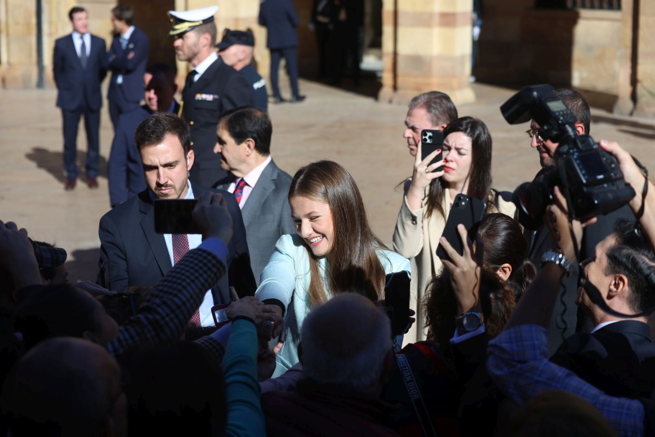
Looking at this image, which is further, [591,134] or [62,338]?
[591,134]

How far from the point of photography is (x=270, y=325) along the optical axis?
2721 mm

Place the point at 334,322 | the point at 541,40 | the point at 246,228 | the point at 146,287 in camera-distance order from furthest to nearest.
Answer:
the point at 541,40 > the point at 246,228 > the point at 146,287 > the point at 334,322

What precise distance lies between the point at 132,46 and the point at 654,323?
6906 mm

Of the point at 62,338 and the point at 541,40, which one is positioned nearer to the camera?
the point at 62,338

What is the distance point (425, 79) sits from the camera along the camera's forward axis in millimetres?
14078

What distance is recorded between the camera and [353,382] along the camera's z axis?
2268mm

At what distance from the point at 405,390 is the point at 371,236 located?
1.05 m

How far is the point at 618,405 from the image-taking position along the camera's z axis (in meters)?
2.22

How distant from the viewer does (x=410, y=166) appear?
33.3 ft

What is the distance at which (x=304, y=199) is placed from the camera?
3.31m

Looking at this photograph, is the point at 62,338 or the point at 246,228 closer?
the point at 62,338

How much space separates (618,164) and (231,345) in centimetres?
127

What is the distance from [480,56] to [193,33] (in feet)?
39.1

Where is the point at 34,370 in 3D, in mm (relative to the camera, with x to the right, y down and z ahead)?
(-687, 356, 1941)

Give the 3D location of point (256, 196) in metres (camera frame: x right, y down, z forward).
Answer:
(-0.39, -0.12, 4.59)

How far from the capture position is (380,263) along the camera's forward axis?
338 centimetres

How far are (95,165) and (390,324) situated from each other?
791 centimetres

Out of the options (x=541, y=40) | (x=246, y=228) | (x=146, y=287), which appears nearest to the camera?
(x=146, y=287)

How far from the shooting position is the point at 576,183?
2.34m

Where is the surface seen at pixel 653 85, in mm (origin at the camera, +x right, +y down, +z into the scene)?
(4930, -2014, 12508)

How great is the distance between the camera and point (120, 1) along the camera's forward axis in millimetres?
19703

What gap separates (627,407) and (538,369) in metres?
0.25
